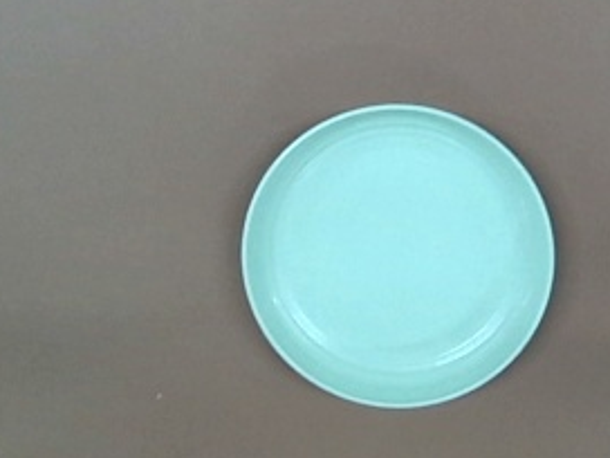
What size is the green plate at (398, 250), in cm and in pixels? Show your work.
Physical size ~ 19.7 cm
Edges: (243, 257), (552, 257)
Apparent size = 552 - 243 = 309 px
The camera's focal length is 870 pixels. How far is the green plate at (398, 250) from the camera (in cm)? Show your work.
Depth = focal length * physical size / apparent size = 870 * 19.7 / 309 = 55.5 cm
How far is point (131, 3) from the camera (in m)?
0.549
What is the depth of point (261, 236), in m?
0.557
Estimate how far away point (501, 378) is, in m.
0.589
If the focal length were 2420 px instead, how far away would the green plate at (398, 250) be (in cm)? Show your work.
Depth = focal length * physical size / apparent size = 2420 * 19.7 / 309 = 154.3 cm
